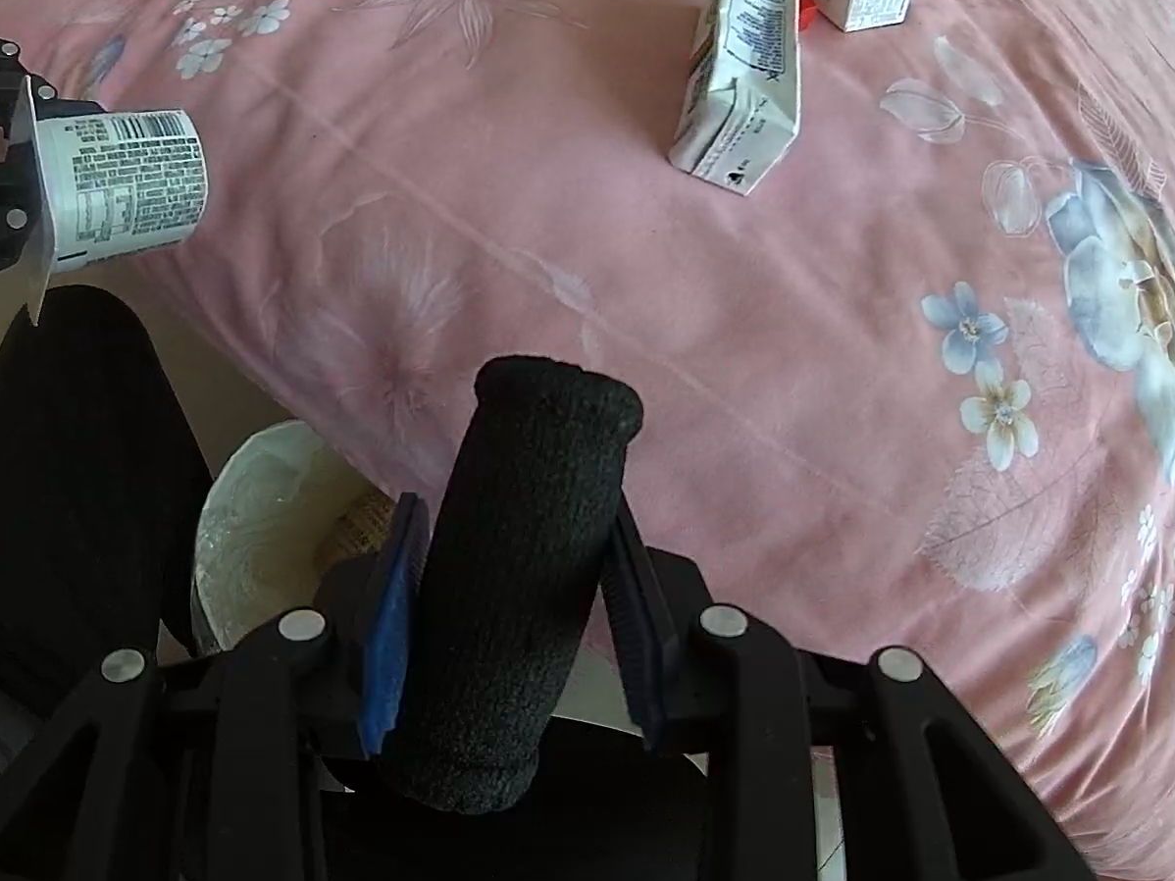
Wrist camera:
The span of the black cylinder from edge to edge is 2.8 cm.
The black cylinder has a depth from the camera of 9.4 cm.
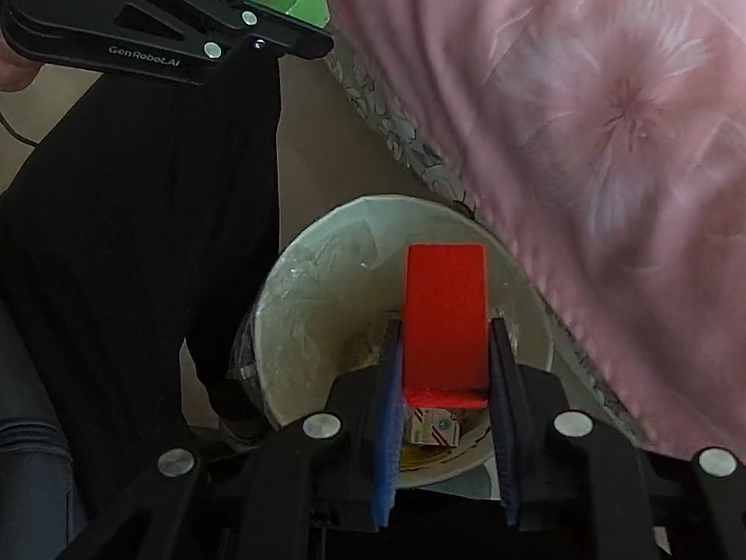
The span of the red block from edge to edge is 2.0 cm.
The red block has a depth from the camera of 12.0 cm.
